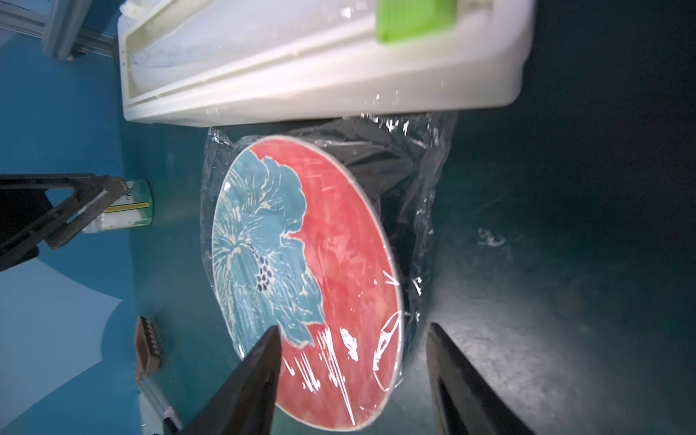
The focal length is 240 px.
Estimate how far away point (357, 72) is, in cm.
8.9
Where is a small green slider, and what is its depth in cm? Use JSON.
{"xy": [407, 19], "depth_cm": 7.0}
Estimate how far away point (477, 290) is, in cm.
13.9
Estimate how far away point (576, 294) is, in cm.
11.4
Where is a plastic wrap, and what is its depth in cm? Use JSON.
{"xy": [317, 242], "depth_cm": 17.7}
